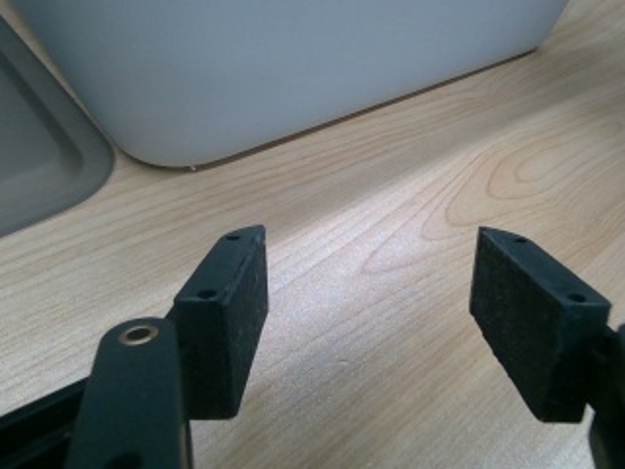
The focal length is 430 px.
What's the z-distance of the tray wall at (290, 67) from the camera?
~15.7 cm.
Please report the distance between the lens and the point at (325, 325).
~13.1 cm.
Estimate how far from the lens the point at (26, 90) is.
~18.1 cm.
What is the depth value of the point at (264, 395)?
~11.5 cm.
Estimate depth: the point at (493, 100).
~23.6 cm.
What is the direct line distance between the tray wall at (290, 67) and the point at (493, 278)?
~10.9 cm.
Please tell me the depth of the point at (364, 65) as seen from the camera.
~18.1 cm.
